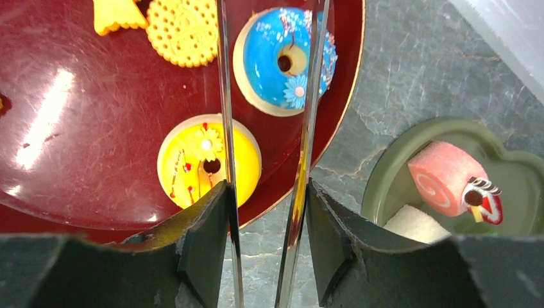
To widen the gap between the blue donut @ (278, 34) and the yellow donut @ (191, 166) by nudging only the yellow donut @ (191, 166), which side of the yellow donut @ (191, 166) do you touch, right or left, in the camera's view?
right

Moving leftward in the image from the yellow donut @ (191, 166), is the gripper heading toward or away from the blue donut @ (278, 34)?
away from

